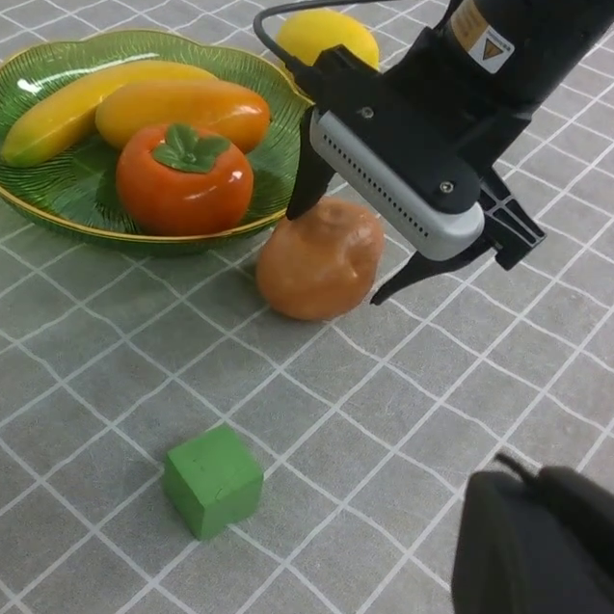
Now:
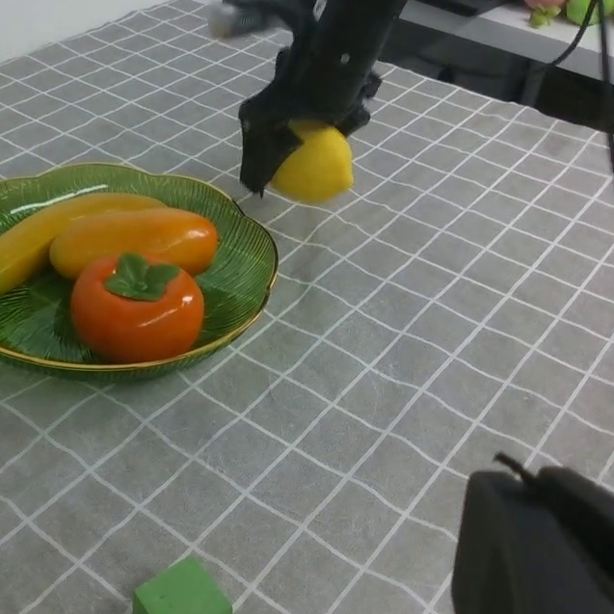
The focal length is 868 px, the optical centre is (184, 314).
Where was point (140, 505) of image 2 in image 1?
[174, 375]
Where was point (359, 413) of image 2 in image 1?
[399, 300]
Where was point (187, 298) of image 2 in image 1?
[237, 173]
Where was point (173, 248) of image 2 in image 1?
[223, 121]
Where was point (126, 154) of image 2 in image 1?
[173, 23]
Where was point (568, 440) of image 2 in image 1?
out of view
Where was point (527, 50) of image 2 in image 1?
out of view
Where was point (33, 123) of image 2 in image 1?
out of view
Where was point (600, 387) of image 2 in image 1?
out of view
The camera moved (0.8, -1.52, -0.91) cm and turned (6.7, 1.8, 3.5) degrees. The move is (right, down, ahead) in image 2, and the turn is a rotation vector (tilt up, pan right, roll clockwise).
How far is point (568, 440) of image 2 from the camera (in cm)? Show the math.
In image 1: out of view, so can't triangulate
Depth ≈ 53.8 cm
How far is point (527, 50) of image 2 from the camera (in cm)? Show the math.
In image 1: out of view, so can't triangulate
Depth ≈ 113.2 cm
